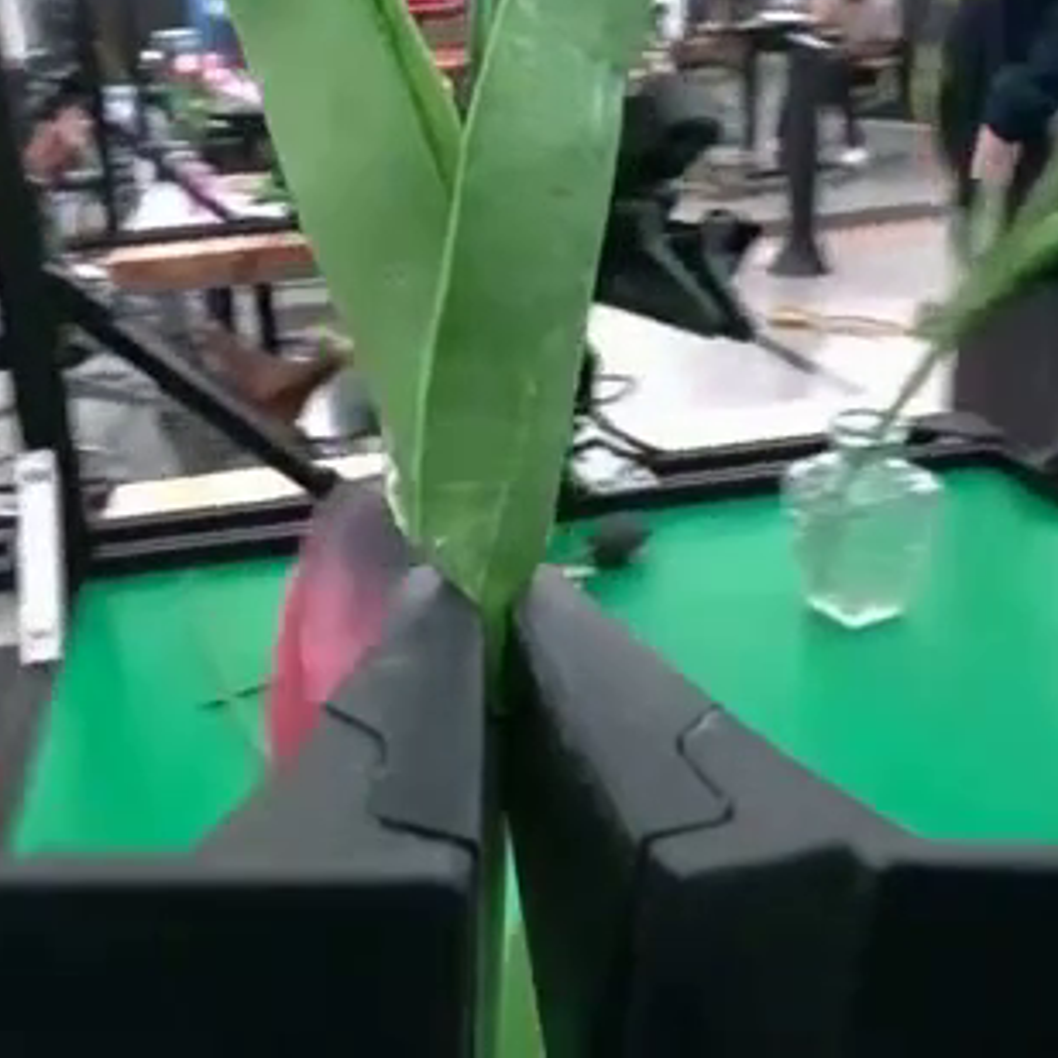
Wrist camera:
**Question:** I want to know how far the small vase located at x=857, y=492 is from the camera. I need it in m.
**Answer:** 0.679m, roughly.

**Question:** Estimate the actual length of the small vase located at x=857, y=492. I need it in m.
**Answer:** It comes to about 0.130m.

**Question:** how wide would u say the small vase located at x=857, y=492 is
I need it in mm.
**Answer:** Approximately 84mm.

